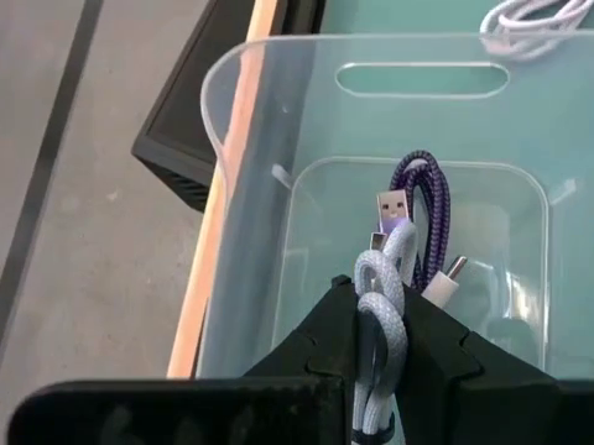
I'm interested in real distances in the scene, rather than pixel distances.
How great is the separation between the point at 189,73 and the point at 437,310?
26.63 inches

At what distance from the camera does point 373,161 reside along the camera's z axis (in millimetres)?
195

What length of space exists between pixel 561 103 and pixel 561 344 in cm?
11.0

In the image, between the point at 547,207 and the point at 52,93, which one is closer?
the point at 547,207

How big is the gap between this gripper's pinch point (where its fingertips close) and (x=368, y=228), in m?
0.08

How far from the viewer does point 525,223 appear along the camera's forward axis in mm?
171

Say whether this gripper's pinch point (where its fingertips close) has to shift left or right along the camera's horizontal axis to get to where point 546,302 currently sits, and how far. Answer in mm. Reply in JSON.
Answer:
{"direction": "right", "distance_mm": 87}

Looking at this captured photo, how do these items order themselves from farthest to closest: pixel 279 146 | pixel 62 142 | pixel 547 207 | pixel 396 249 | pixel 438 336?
pixel 62 142
pixel 279 146
pixel 547 207
pixel 396 249
pixel 438 336

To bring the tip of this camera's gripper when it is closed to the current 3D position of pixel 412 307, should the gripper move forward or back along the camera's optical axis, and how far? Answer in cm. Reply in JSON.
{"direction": "back", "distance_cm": 2.4}

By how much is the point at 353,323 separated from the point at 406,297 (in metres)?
0.02

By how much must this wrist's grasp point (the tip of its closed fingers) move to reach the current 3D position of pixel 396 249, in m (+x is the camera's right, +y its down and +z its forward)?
(0.008, -0.012, 0.005)

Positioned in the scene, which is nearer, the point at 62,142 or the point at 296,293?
the point at 296,293

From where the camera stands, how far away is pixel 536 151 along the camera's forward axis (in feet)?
0.57

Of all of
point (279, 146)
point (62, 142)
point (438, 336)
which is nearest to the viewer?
point (438, 336)

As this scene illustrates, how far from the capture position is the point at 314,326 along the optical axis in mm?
75

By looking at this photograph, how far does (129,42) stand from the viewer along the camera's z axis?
1.37 m

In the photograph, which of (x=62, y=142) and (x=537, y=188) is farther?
(x=62, y=142)

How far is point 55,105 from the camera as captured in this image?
4.594ft

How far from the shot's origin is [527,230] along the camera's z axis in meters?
0.17

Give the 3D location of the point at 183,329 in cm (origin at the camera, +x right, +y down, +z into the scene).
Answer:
(-5.4, 5.2, 19.8)

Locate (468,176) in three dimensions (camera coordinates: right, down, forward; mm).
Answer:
(81, -22, 182)

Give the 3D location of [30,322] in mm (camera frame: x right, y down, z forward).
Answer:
(-791, 298, 1262)

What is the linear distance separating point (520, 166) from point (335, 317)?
14.3 centimetres

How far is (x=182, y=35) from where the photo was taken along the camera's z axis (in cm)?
130.9

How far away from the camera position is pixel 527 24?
0.586ft

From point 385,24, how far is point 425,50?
0.088 feet

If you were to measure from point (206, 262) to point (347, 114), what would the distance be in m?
0.10
